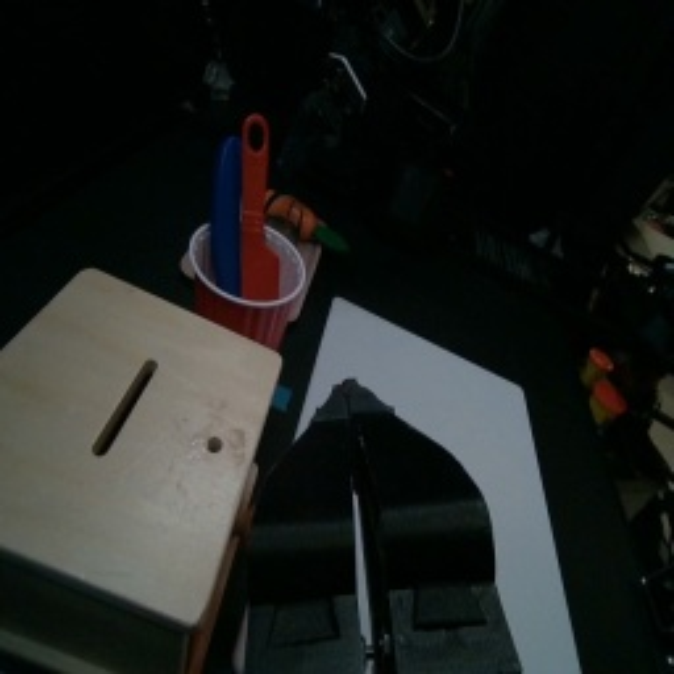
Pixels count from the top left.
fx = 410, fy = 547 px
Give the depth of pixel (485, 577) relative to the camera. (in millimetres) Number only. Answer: 71
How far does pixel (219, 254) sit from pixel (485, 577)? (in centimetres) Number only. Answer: 22.0
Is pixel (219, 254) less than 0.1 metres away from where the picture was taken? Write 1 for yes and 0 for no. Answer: 0
